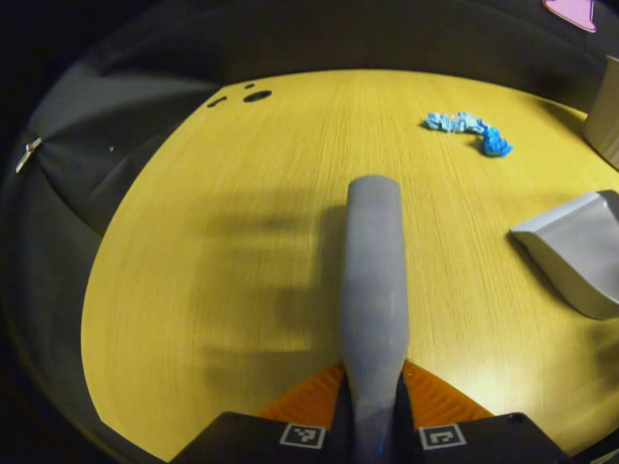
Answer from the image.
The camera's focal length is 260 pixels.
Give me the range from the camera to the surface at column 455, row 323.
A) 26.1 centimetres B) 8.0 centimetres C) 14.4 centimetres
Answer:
C)
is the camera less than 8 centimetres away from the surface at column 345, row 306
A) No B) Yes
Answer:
A)
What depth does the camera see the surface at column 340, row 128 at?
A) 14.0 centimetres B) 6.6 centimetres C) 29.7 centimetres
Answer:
C)
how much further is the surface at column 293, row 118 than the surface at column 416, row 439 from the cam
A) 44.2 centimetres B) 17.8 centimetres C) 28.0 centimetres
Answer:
C)
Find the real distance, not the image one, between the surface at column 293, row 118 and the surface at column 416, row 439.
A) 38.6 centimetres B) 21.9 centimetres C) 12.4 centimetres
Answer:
A)
